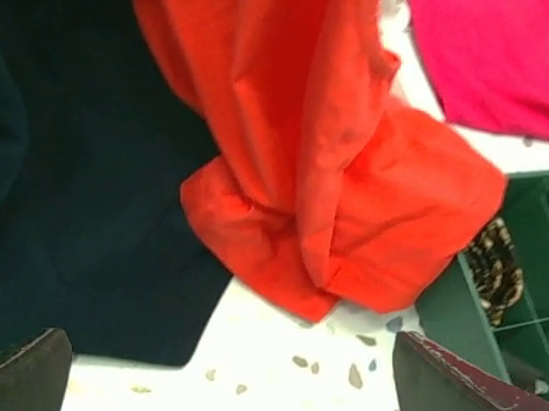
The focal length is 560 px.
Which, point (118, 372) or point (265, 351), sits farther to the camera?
point (265, 351)

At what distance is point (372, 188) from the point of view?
1.310 ft

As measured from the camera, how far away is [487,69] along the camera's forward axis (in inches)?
24.53

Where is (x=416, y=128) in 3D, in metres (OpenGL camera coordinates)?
(0.108, 0.058, -0.439)

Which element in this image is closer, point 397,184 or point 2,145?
point 2,145

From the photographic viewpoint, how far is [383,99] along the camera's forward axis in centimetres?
33.6

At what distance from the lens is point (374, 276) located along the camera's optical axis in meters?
0.415

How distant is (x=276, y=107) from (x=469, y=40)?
15.04 inches

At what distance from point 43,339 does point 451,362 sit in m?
0.093

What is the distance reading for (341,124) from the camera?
32.2cm

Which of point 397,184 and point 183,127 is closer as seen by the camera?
point 397,184

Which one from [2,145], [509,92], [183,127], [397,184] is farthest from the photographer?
[509,92]

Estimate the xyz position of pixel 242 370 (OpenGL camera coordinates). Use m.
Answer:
(-0.024, -0.120, -0.400)

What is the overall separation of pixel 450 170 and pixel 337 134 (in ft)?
0.437

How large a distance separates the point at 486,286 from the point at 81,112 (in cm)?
33.8

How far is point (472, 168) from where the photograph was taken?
42.4 centimetres

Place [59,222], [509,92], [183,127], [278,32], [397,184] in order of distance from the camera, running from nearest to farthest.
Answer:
[278,32]
[59,222]
[397,184]
[183,127]
[509,92]

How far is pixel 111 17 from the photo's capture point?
0.445m

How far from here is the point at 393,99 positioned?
457mm

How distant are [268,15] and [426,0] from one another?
0.399m

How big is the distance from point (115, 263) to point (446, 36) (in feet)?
1.472

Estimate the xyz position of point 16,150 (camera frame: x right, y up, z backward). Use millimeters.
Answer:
(-130, 28, -280)

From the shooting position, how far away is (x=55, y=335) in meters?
0.137
